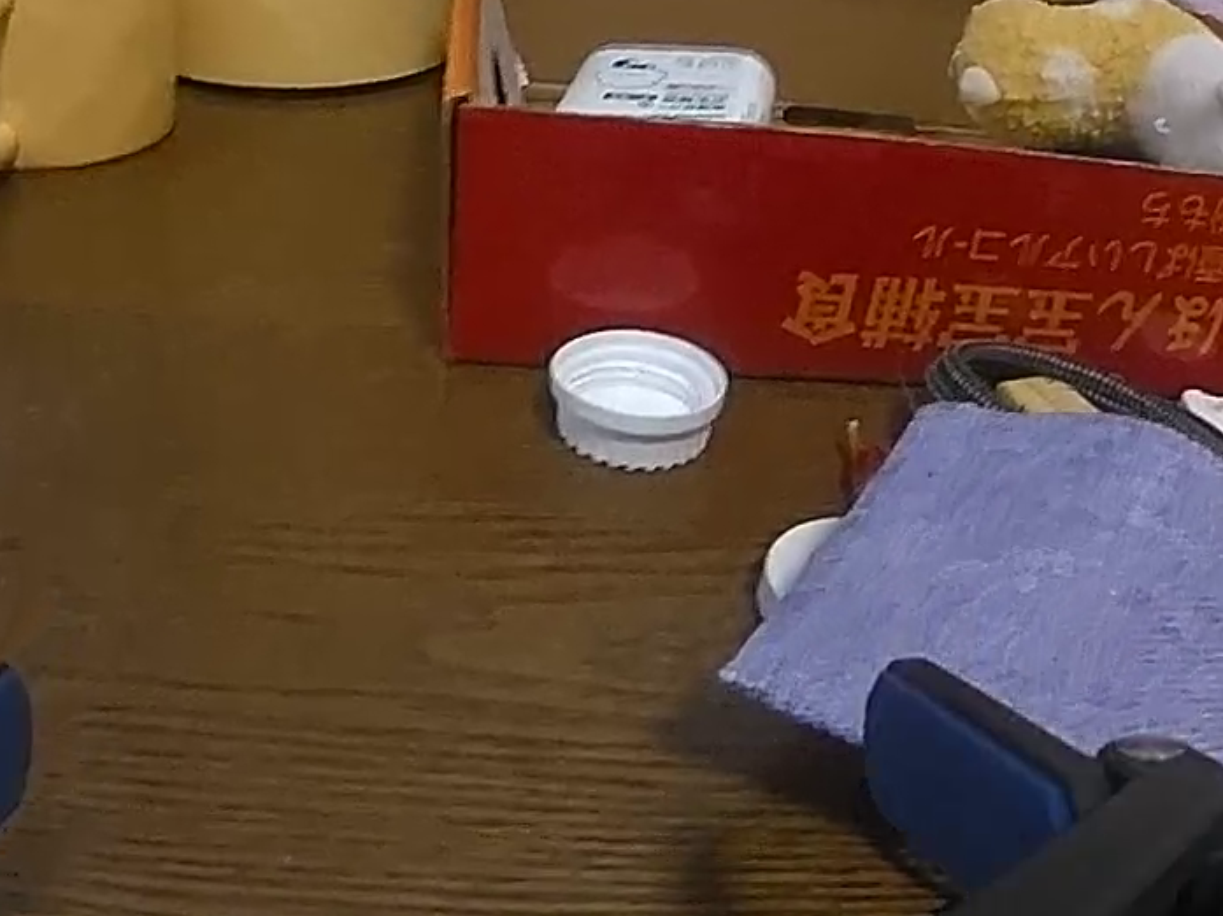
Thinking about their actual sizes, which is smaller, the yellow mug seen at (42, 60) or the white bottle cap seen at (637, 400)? The white bottle cap.
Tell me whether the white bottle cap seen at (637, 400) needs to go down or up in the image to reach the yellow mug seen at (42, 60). Up.
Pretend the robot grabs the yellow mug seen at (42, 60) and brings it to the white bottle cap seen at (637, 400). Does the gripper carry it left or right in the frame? Right.
